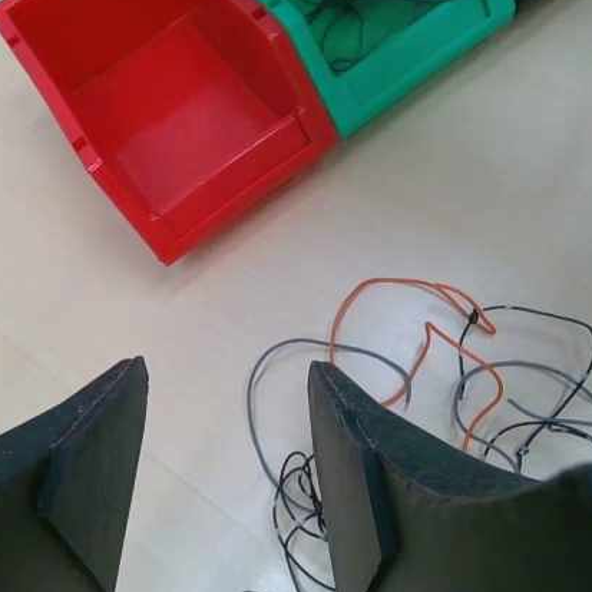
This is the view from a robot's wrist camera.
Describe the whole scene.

Two open plastic bins, an empty one and one with dark wires in it, sit side by side at the top of a pale surface. Loose wires lie in tangles toward the lower right. Two dark gripper fingers reach in from the bottom of the view.

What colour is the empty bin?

The empty bin is red.

How far in the gripper's pointing direction does the green bin at (416,45) lie beyond the fingertips?

approx. 22.0 centimeters

Left/right offset of the green bin at (416,45) with respect to the end effector?

right by 9.8 centimeters

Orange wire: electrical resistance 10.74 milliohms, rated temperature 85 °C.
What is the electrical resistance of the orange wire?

The orange wire's electrical resistance is 10.74 milliohms.

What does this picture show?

It shows a gripper's dark fingers over a pale surface with loose wires and two plastic bins.

How much more forward travel do the fingers need to be level with the red bin at (172,99)?

approx. 26.1 centimeters

